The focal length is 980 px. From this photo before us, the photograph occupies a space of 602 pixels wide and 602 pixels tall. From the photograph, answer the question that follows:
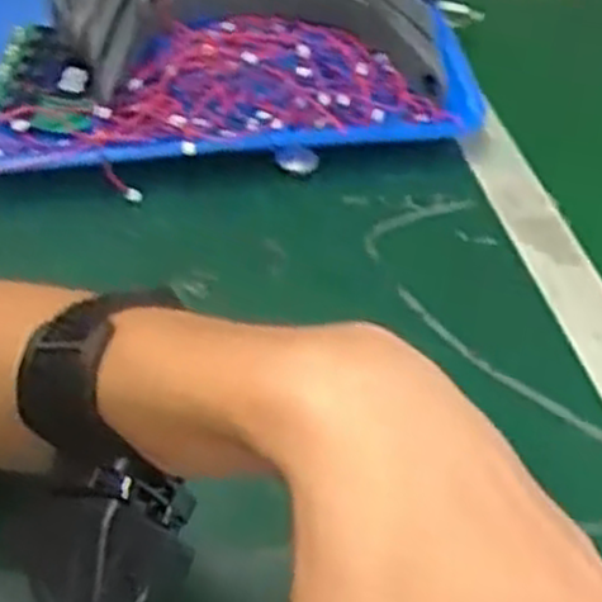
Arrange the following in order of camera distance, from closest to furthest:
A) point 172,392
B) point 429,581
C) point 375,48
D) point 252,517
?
point 429,581
point 172,392
point 252,517
point 375,48

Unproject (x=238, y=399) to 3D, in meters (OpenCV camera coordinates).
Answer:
(-0.016, 0.025, 0.249)

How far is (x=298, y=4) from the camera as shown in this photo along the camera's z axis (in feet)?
2.218

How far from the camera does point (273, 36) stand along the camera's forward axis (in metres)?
0.658

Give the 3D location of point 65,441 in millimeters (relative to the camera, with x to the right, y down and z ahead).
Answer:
(-73, 44, 308)

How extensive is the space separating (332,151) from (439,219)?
8.2 cm

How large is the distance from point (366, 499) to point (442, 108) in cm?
45.3

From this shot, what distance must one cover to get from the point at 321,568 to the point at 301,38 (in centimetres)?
50.3

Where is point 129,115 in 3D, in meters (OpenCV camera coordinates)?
(-0.104, -0.112, 0.591)

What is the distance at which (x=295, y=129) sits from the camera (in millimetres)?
611

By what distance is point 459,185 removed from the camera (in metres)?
0.604

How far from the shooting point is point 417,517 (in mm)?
222

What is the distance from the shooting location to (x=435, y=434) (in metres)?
0.236

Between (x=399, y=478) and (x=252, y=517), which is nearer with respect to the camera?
(x=399, y=478)

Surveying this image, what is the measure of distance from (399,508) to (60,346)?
4.98 inches

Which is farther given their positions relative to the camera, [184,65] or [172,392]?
[184,65]

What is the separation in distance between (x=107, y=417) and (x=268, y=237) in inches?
11.47

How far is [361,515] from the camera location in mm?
223

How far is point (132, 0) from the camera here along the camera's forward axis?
60.9 cm

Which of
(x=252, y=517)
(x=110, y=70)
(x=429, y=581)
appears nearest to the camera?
(x=429, y=581)

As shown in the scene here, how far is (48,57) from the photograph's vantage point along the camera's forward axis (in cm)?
62.1

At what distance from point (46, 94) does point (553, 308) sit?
33.0 centimetres

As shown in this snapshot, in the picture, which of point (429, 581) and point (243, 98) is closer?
point (429, 581)
